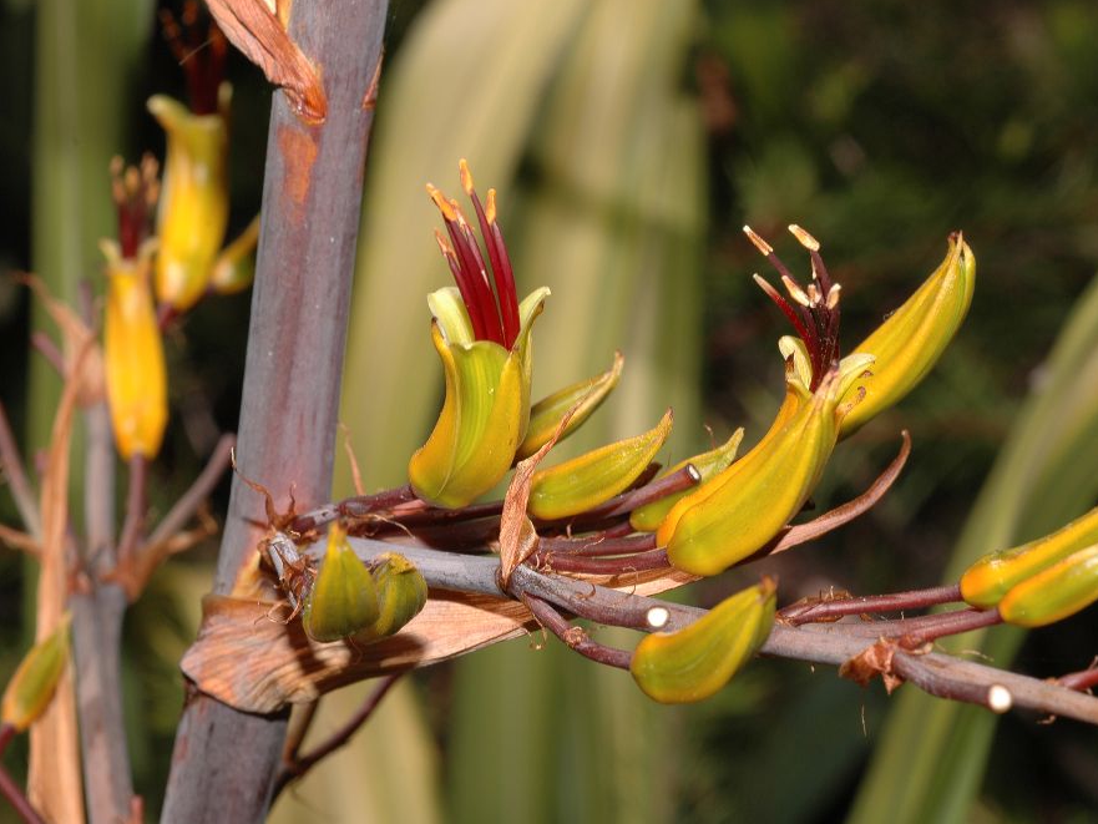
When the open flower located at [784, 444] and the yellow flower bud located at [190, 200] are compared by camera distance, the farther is the yellow flower bud.
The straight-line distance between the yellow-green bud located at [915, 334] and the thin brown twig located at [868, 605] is 35 mm.
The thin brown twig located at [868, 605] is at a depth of 215 mm.
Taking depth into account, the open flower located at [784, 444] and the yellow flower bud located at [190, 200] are 129 mm apart.
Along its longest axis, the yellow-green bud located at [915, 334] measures 27 mm.
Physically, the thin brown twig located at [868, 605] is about 21 mm in length.
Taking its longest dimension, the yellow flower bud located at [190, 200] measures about 37 mm.
